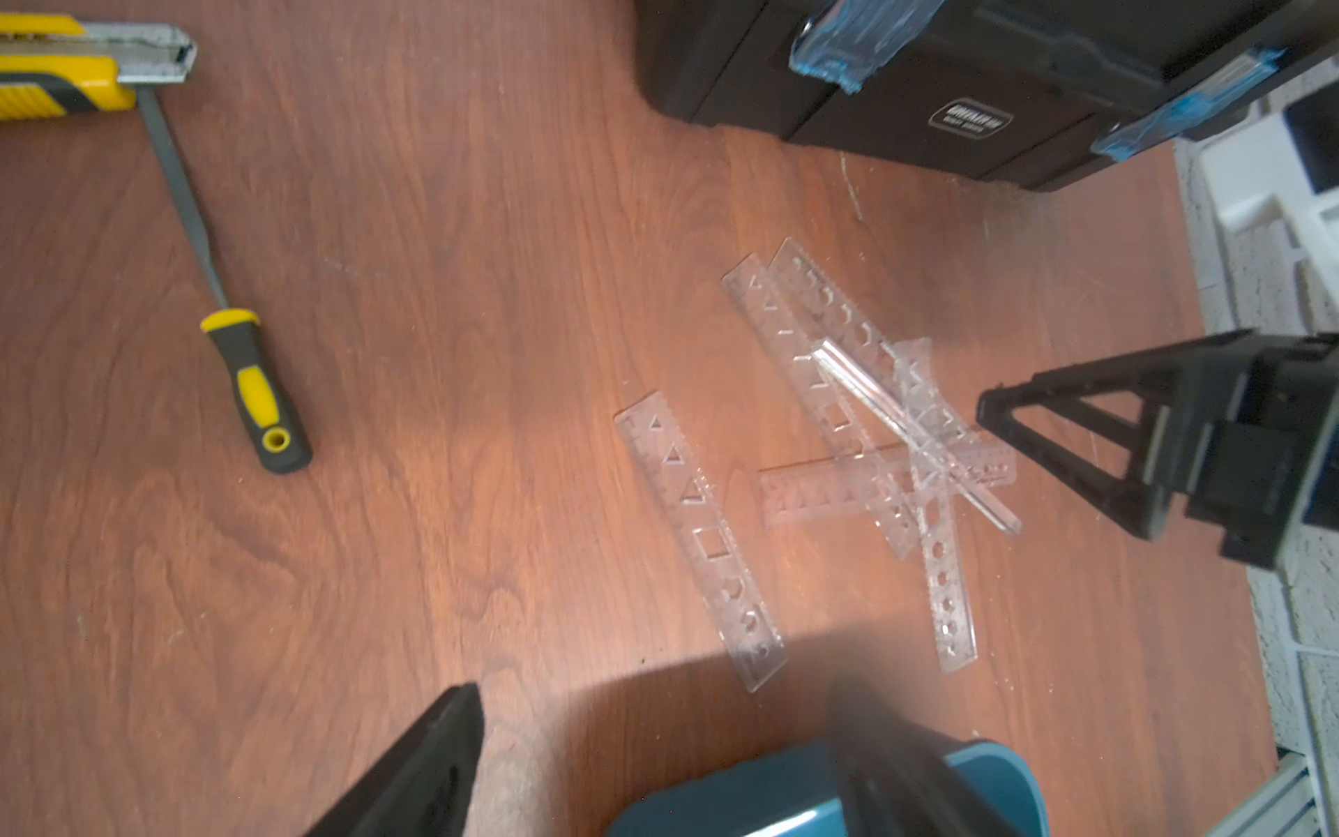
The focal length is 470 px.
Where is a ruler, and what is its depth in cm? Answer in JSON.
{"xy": [648, 428], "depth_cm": 25.2}
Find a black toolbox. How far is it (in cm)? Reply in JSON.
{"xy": [997, 100], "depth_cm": 27.8}
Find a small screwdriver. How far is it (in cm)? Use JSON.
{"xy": [267, 411], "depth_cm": 17.8}
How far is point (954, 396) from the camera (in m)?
0.343
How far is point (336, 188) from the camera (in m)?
0.209
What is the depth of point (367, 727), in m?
0.193
